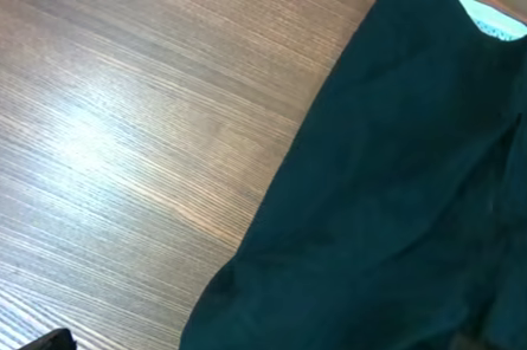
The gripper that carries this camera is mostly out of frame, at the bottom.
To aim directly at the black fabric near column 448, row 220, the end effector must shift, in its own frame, down.
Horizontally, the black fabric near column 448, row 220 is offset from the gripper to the right.
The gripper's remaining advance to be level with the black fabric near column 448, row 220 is 27 centimeters.
